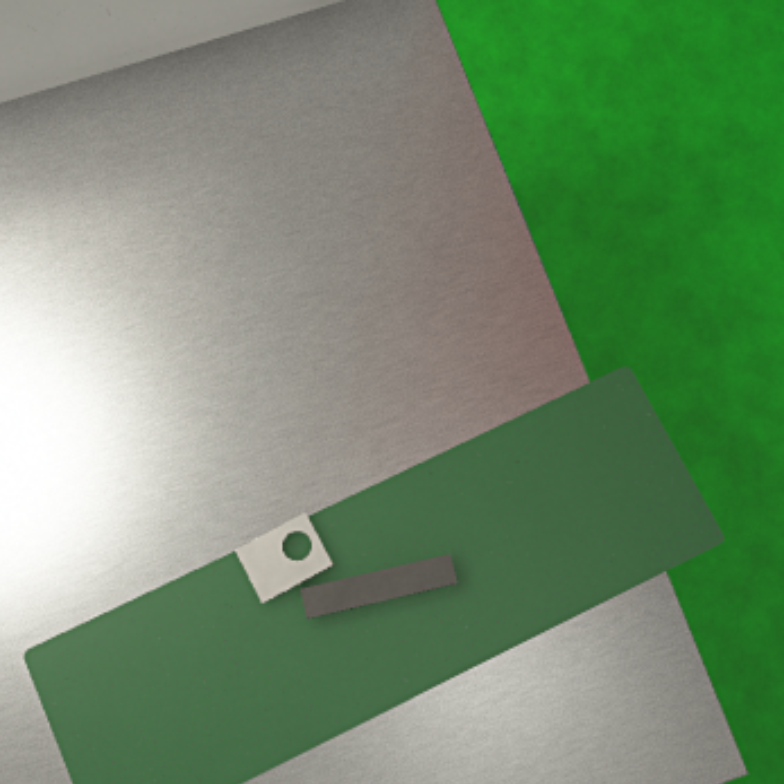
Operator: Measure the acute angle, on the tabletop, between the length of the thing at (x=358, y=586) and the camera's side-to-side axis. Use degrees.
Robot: 14
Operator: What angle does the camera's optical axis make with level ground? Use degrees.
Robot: 76
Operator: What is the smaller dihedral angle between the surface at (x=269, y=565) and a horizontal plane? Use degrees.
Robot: 0
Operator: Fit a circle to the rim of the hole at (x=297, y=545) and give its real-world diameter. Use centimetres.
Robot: 3
